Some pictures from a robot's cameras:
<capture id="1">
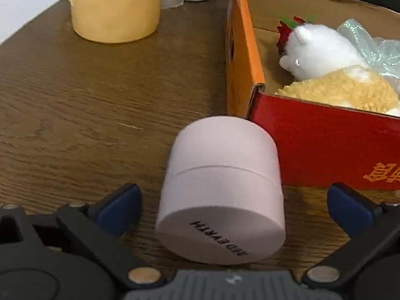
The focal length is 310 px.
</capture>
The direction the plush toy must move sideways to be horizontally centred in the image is left.
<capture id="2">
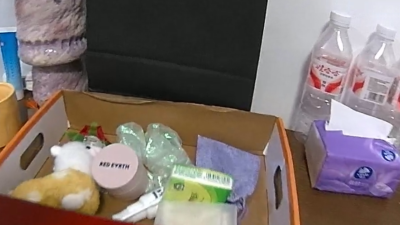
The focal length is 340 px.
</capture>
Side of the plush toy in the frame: left.
